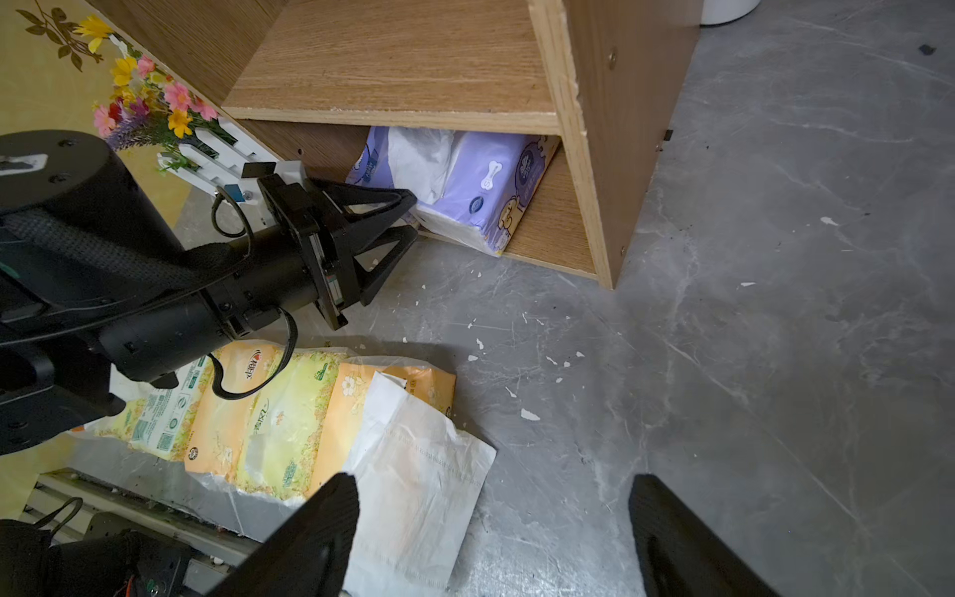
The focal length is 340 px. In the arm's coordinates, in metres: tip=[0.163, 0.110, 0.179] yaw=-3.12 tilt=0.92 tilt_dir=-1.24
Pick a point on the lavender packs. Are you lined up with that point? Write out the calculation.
Lavender packs: at (486, 186)
Going straight down, the gripper lands at: (580, 466)
Offset right in the image ≈ -0.042 m
Offset up in the image ≈ 0.188 m
Image right, in the arm's axes = (cos(yaw), sin(yaw)) = (cos(-3.12), sin(-3.12)) = (-1.000, -0.022)
Image up, in the arm's axes = (-sin(yaw), cos(yaw)) = (0.022, -1.000)
Move = offset right · image right + offset up · image up = -0.042 · (-1.000, -0.022) + 0.188 · (0.022, -1.000) = (0.046, -0.187) m
New position = tip + move = (0.163, 0.110) + (0.046, -0.187) = (0.209, -0.077) m
Length of the move = √(0.046² + (-0.187)²) = 0.193 m
Lined up (within 0.02 m)? 0.193 ≥ 0.02, so no
